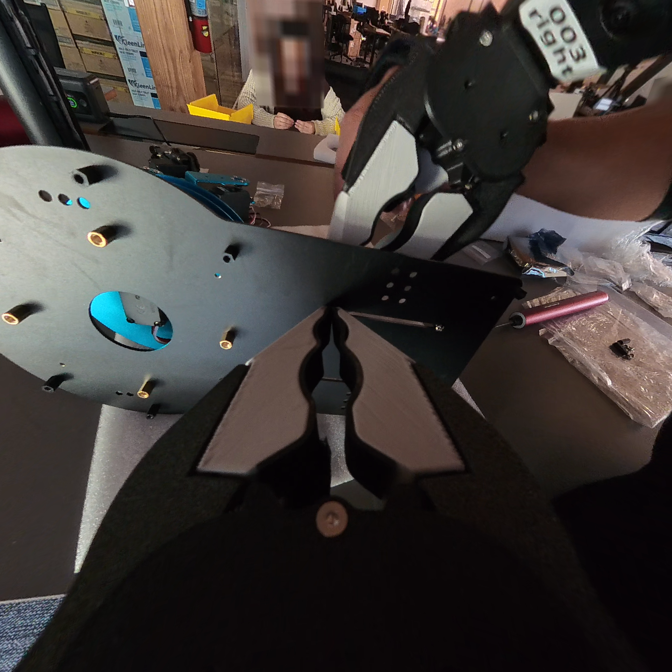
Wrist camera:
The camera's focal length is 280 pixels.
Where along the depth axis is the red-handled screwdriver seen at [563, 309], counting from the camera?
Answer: ~0.336 m
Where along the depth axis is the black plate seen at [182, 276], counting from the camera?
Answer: ~0.135 m
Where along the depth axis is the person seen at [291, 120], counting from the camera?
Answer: ~1.531 m
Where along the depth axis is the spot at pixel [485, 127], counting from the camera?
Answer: ~0.143 m
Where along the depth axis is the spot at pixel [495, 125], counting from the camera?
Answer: ~0.143 m
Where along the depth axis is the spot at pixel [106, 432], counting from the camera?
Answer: ~0.187 m
